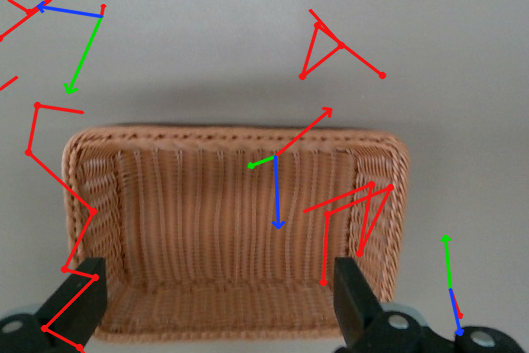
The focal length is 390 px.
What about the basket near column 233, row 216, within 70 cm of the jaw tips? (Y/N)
Y
